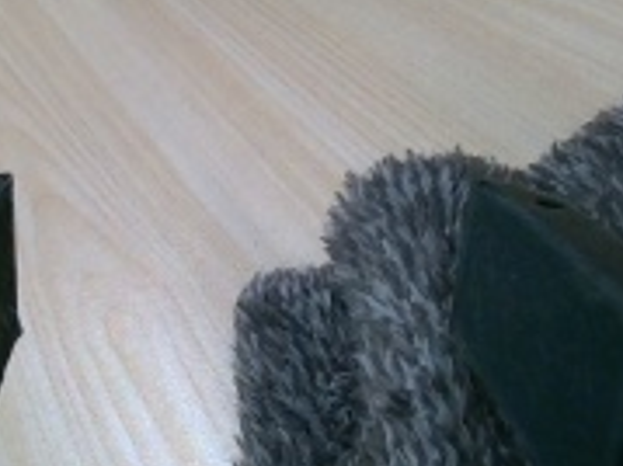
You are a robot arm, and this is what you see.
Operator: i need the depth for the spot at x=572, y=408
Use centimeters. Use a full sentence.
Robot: The spot at x=572, y=408 is at a depth of 7.7 centimeters.
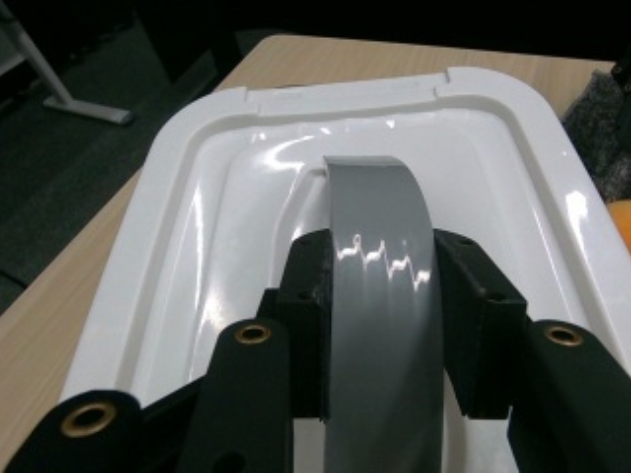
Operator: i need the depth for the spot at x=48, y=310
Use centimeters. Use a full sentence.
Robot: The spot at x=48, y=310 is at a depth of 40.0 centimeters.
